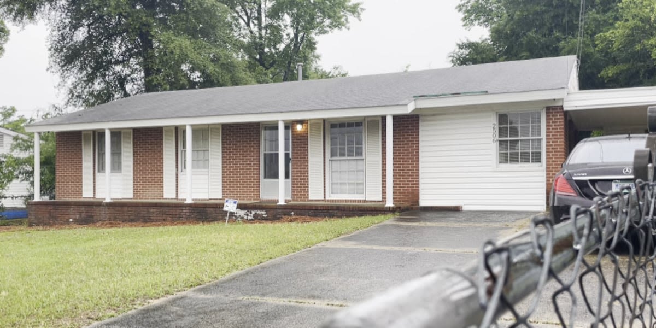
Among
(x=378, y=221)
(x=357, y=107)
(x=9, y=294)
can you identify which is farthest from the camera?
(x=357, y=107)

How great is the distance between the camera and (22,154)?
29.7 metres

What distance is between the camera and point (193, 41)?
30.0 metres

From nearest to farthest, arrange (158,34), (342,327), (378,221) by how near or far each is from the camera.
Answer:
(342,327)
(378,221)
(158,34)

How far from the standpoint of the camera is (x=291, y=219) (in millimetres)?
13992

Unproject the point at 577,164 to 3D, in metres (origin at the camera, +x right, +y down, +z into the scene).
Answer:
(3.30, 0.01, 7.66)

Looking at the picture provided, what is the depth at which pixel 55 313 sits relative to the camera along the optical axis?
5.30 metres

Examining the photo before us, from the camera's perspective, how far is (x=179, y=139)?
17.8 meters

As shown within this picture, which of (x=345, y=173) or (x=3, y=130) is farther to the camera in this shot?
(x=3, y=130)

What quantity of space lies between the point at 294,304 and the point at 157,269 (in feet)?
8.88

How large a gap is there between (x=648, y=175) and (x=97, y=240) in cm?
1099

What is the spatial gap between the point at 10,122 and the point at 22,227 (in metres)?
30.2

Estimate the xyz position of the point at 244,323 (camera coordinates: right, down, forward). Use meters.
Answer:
(-0.69, 1.32, 4.77)

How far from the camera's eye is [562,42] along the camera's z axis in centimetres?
2722

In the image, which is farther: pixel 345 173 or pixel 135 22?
pixel 135 22

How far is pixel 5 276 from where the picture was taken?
751 centimetres

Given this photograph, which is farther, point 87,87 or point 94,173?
point 87,87

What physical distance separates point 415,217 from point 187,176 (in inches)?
274

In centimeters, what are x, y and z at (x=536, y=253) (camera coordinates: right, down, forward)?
(37, 16, 103)

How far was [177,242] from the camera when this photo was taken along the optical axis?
31.6ft

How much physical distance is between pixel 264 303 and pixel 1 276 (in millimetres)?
4261

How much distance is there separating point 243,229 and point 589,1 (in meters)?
25.1

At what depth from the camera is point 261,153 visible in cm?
1669
